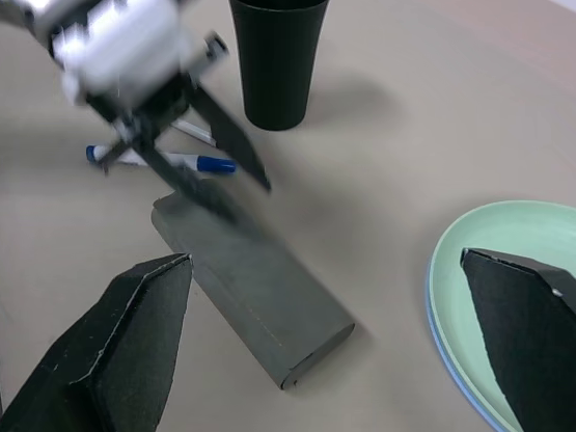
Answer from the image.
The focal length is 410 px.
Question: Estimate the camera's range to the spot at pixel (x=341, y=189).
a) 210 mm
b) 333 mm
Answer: b

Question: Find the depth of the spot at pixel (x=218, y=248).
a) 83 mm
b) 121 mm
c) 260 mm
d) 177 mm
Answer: c

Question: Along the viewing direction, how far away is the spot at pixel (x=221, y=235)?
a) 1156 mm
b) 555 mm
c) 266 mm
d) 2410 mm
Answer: c

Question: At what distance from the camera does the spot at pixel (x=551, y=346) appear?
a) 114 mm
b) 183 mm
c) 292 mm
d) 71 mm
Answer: d

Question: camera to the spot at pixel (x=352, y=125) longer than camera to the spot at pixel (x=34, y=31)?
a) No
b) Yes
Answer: b

